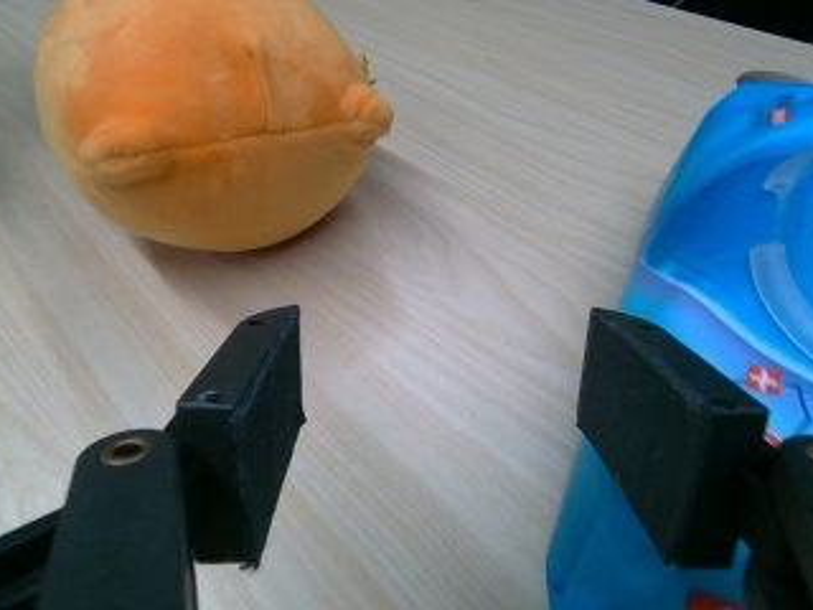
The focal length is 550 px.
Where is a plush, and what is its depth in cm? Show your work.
Pixel: (194, 115)
Edge pixels: (41, 125), (389, 125)
Apparent span = 389 - 41 = 348 px
Actual span ≈ 12.4 cm
Distance = focal length * actual span / apparent span = 550 * 12.4 / 348 = 19.6 cm
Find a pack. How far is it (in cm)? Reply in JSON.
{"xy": [788, 255], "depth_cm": 13.9}
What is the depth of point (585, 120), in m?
0.324
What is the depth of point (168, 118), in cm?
17.7
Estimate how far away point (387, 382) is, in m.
0.200
